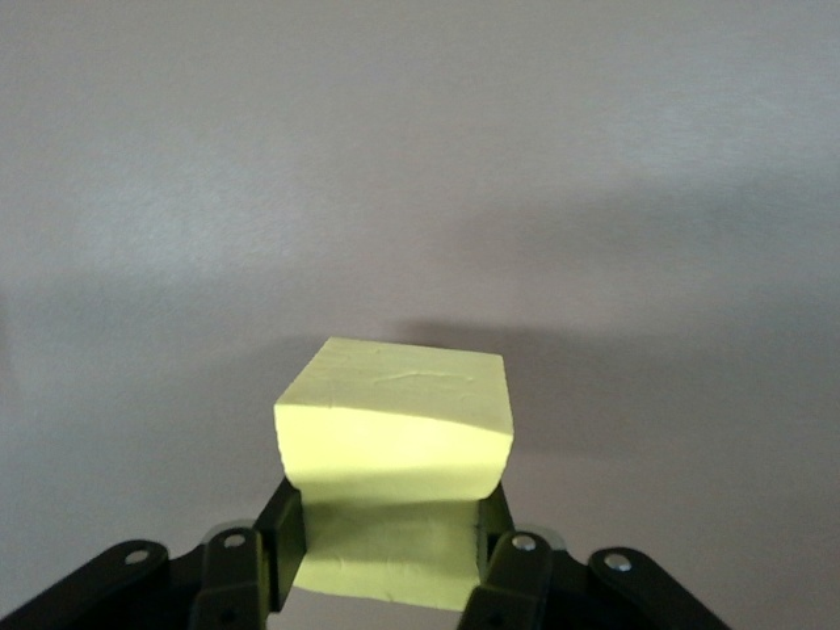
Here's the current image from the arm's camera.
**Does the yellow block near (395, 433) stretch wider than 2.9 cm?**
yes

